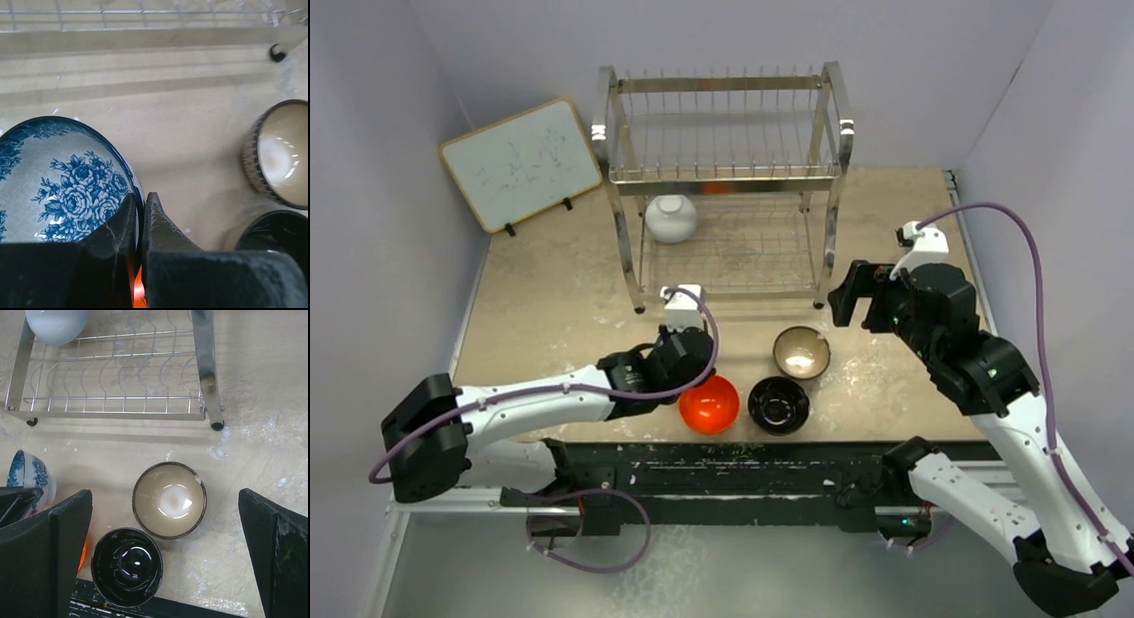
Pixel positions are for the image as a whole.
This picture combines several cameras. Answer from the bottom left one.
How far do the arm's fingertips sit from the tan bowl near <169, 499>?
approx. 270 mm
